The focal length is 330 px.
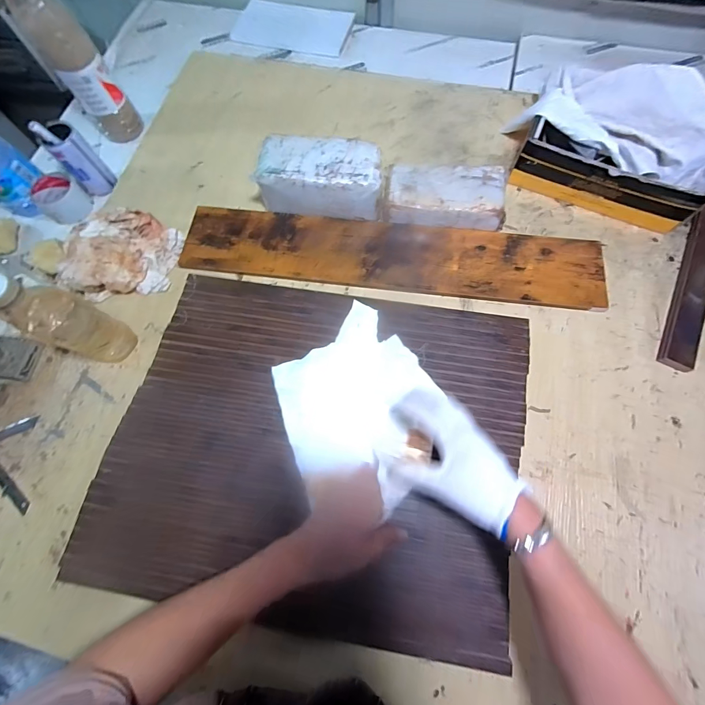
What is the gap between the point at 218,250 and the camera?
61.9cm

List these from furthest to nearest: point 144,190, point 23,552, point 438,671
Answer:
1. point 144,190
2. point 23,552
3. point 438,671

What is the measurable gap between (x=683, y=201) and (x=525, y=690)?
2.458 feet

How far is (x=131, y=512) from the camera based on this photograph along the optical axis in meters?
0.446

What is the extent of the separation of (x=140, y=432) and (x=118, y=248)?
0.319 meters

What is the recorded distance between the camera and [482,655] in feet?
1.262

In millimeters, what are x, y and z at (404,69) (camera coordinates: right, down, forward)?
(124, -675, 795)

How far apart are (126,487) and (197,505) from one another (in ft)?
0.347

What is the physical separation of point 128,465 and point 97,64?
2.418 ft

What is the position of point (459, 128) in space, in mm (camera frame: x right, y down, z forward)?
(228, -477, 711)

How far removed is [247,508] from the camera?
44.5 centimetres

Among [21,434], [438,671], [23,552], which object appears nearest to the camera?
[438,671]

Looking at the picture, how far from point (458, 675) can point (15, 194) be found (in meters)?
1.066

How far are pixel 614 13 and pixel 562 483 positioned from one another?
44.35 inches

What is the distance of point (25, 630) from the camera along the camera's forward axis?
0.451 metres

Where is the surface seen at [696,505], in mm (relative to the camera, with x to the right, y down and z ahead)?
(484, 215, 469)

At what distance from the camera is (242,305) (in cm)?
54.5

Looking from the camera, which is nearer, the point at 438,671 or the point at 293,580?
the point at 293,580

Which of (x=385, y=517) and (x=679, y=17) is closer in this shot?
(x=385, y=517)

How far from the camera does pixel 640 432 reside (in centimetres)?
50.4

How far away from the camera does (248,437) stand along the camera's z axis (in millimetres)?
478

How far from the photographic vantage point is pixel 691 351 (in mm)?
533

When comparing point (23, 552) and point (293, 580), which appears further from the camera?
point (23, 552)
